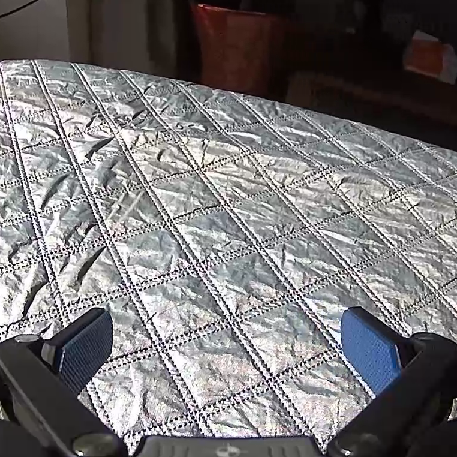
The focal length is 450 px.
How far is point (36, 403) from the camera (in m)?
0.071
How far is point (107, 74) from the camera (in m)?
0.530
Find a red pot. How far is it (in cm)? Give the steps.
Pixel: (240, 44)
Edges: (199, 44), (279, 57)
Size in the image = √((279 - 199)² + (57 - 44)²) = 81 px
Real size ≈ 17.4 cm
Depth = focal length · real size / size in the image = 450 · 17.4 / 81 = 96.7 cm
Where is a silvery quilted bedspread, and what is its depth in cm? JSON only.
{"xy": [227, 225], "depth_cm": 35.3}
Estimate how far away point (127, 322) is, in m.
0.281
